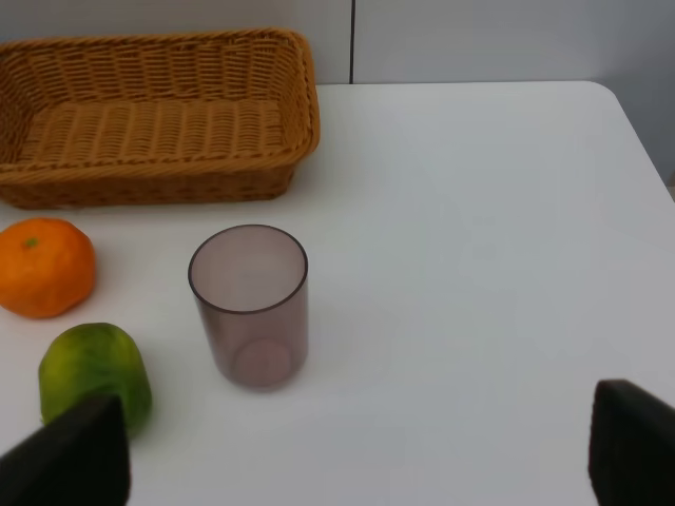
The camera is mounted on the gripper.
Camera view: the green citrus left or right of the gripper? left
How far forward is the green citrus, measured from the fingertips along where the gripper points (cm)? 21.5 centimeters
